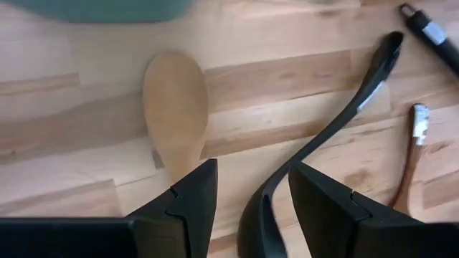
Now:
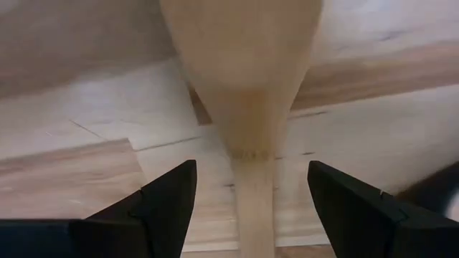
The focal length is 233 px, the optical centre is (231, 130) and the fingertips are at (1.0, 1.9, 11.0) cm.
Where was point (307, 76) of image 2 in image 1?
[206, 143]
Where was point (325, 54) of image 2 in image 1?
[212, 135]
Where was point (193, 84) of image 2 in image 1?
[155, 149]
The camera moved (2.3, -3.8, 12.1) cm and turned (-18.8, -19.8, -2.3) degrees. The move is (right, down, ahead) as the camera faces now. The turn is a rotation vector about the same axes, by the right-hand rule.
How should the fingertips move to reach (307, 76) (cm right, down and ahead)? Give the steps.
Match in image 1: (206, 143)
Lens distortion: small
Corrected for the turn = (206, 143) rotated by (18.8, 19.8, 2.3) degrees = (290, 64)
Parallax in x = 290 - 307 = -17 px
Pixels from centre = 290 - 231 = 59 px
Depth = (focal length · move right - pixels from centre · move ahead) / parallax = (233 · 2.3 - 59 · 12.1) / (-17) = (535.9 - 713.9) / (-17) = -178 / (-17) = 10.5 cm
Right of the camera = (x - centre x) · depth / focal length = (307 - 231) · 10.5 / 233 = 3.4 cm
Down from the camera = (y - centre y) · depth / focal length = (76 - 130) · 10.5 / 233 = -2.4 cm
Offset = (right, down, depth) - fingertips = (3.4, -2.4, 10.5) - (1.0, 1.9, 11.0) = (2.4, -4.3, -0.5) cm
Between the fingers? no
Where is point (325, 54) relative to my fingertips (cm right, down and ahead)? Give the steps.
Match in image 1: (212, 135)
Lens distortion: small
Corrected for the turn = (212, 135) rotated by (18.8, 19.8, 2.3) degrees = (297, 55)
Parallax in x = 297 - 325 = -28 px
Pixels from centre = 297 - 231 = 66 px
Depth = (focal length · move right - pixels from centre · move ahead) / parallax = (233 · 2.3 - 66 · 12.1) / (-28) = (535.9 - 798.6) / (-28) = -262.7 / (-28) = 9.4 cm
Right of the camera = (x - centre x) · depth / focal length = (325 - 231) · 9.4 / 233 = 3.8 cm
Down from the camera = (y - centre y) · depth / focal length = (54 - 130) · 9.4 / 233 = -3.1 cm
Offset = (right, down, depth) - fingertips = (3.8, -3.1, 9.4) - (1.0, 1.9, 11.0) = (2.8, -5.0, -1.6) cm
Between the fingers? no
